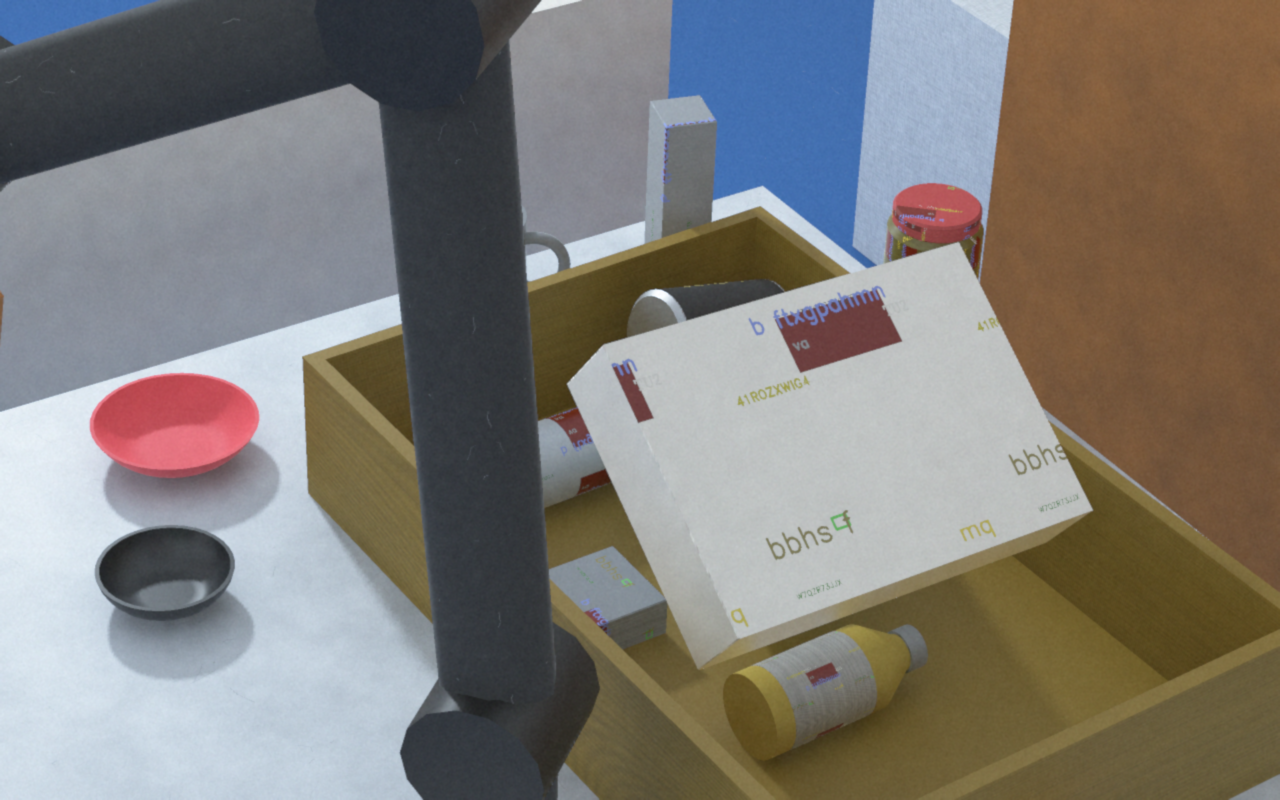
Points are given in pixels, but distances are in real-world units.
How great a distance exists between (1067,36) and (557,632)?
102.5 centimetres

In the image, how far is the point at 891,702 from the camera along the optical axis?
6.187 feet

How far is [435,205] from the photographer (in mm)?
1415

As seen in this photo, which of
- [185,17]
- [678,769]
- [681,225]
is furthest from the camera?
[681,225]

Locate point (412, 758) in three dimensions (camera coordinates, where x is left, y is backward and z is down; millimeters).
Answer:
(129, -1611, 204)

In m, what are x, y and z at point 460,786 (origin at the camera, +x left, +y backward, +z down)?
(0.102, -1.610, 0.220)

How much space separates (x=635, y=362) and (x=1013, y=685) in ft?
1.175

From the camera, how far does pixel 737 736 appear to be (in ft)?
6.056

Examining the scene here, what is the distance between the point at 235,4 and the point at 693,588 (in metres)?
0.527

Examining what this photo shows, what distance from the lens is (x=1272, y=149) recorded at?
2.278 meters

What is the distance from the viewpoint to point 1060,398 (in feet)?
8.609

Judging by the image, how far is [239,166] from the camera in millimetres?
2348

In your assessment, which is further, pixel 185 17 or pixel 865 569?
pixel 865 569

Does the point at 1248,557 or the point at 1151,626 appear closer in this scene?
the point at 1151,626

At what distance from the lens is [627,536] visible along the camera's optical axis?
2026 mm

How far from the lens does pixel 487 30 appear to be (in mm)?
1339

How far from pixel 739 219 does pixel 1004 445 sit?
38.3cm
